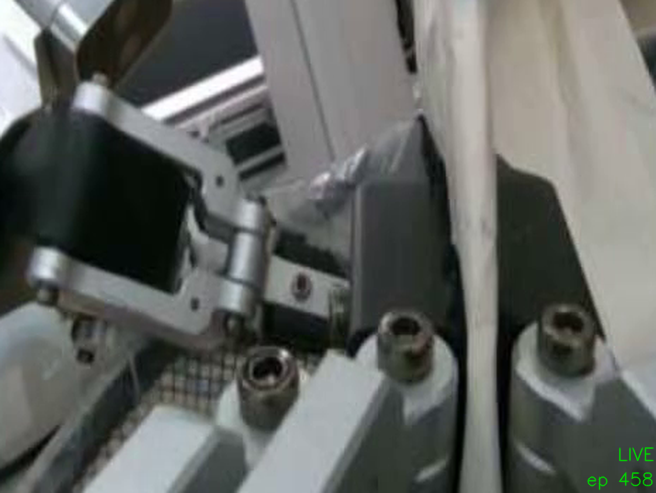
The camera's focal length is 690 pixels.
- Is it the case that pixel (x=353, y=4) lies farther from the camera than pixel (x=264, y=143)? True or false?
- false
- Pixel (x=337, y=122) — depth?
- 2.01 m
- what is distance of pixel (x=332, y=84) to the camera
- 1.99 m
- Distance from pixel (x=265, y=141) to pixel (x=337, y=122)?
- 1.31 m
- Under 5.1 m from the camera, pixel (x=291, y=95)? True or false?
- true
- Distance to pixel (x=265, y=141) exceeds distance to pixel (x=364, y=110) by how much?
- 1.24 m
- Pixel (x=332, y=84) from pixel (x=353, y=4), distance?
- 0.19 m
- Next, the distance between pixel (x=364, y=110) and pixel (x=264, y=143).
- 1.31 m
